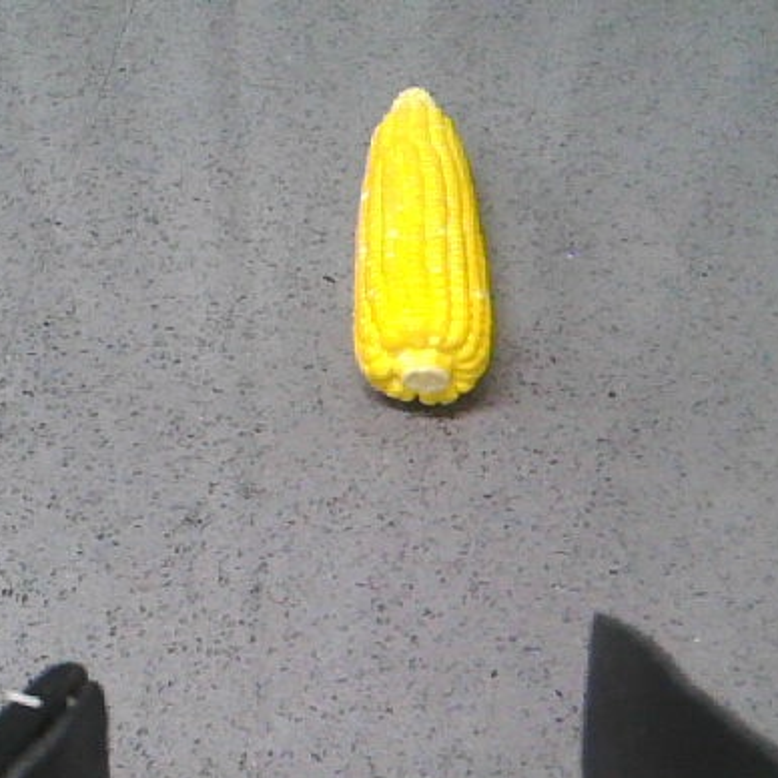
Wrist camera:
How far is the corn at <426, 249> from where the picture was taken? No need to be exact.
37 cm
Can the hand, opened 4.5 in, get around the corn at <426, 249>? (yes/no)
Yes
